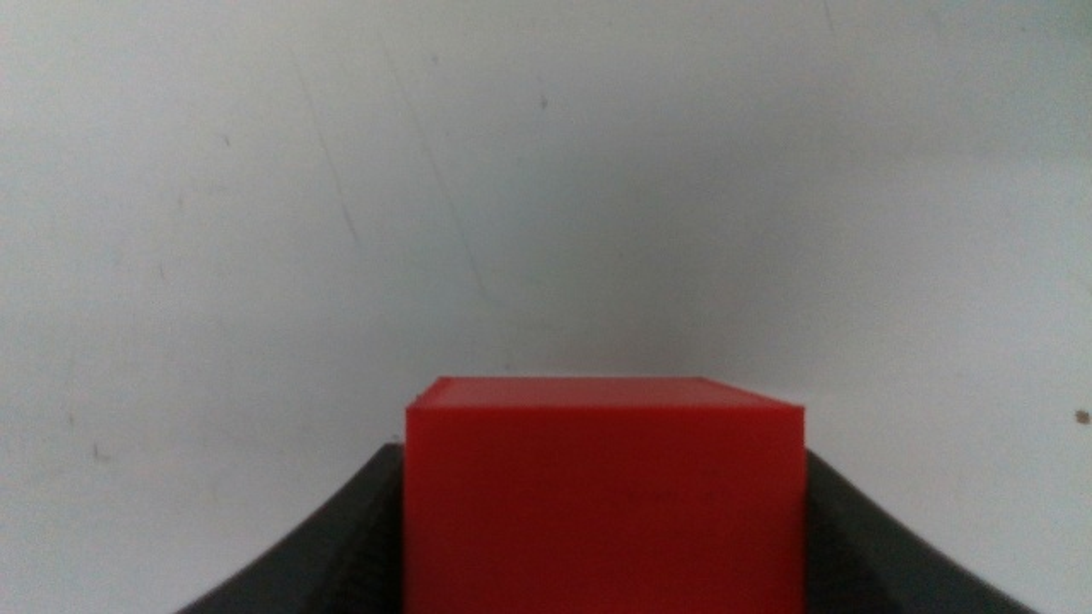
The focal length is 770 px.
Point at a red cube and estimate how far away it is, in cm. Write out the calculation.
Position in the image: (604, 488)
Opposite edges: (405, 496), (804, 496)
Apparent size = 804 - 405 = 399 px
Actual size: about 5.3 cm
Distance from the camera = focal length * actual size / apparent size = 770 * 5.3 / 399 = 10.2 cm
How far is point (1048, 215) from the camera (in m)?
0.183
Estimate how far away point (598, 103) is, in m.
0.187
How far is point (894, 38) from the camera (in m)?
0.186
